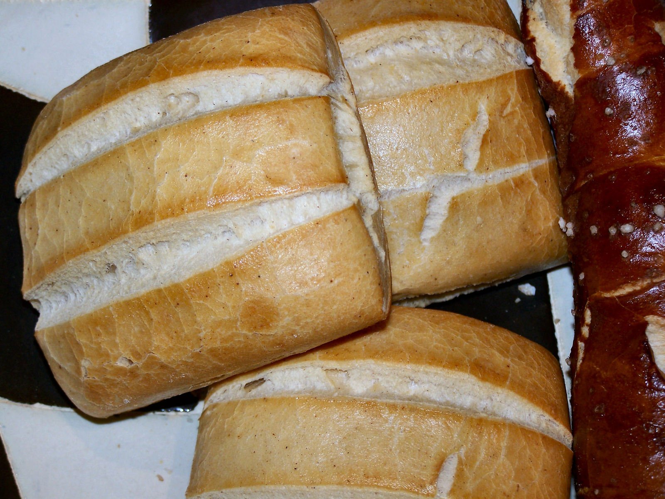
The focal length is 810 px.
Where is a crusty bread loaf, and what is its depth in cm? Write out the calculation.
Pixel: (199, 211)
Edges: (63, 384), (336, 45)
Size in the image = sqrt((336 - 63)^2 + (384 - 45)^2) = 435 px
Actual size ≈ 12.3 cm
Depth = focal length * actual size / size in the image = 810 * 12.3 / 435 = 22.9 cm
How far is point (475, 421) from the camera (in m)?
0.24
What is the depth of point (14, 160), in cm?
27.5
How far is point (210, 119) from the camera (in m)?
0.23
